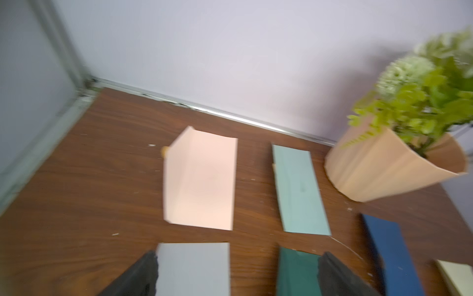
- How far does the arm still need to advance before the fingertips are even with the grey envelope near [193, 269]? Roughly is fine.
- 0.10 metres
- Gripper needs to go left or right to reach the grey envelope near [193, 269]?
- Left
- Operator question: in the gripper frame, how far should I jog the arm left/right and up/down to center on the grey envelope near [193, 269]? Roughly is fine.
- 0.07 metres left, 0.18 metres down
